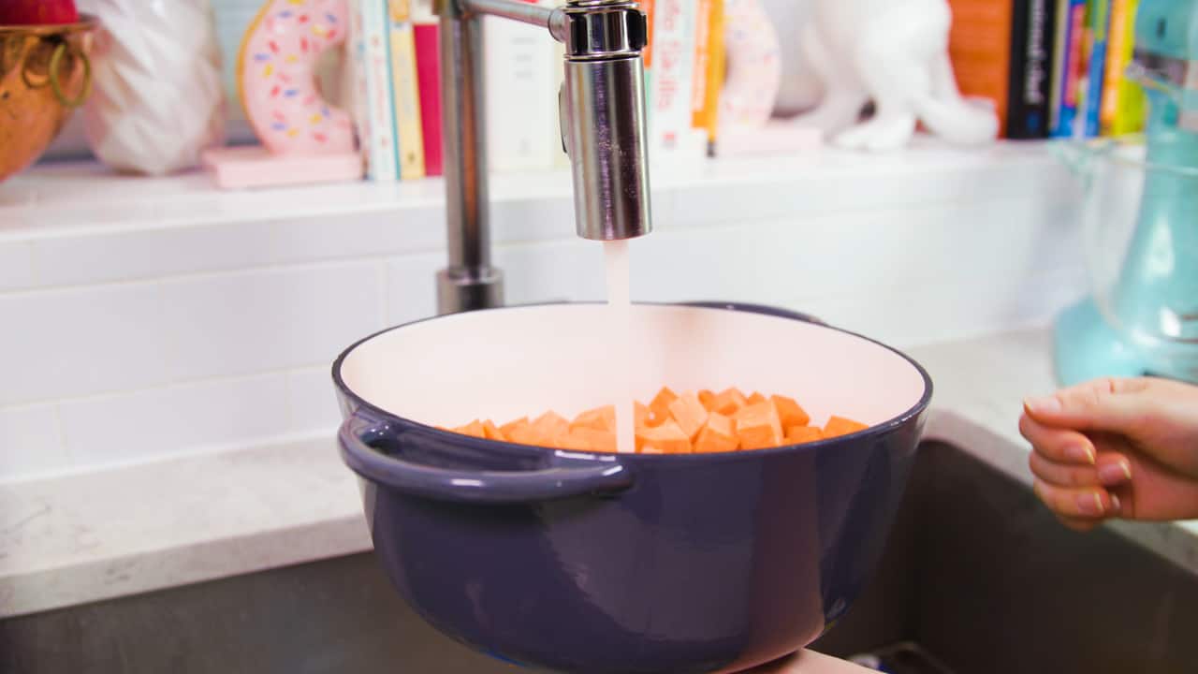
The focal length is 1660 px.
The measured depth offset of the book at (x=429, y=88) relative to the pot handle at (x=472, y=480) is 46.7 centimetres.
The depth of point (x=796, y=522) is 67.1 centimetres.
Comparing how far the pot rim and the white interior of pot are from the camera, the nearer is the pot rim.
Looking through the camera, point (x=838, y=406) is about 80.4 centimetres away.
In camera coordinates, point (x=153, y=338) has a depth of 97.4 centimetres.
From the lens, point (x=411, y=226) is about 103.0 centimetres away.
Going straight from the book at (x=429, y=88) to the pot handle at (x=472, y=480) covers 52.2 centimetres.
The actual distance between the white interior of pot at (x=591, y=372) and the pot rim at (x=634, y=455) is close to 20.9 centimetres.
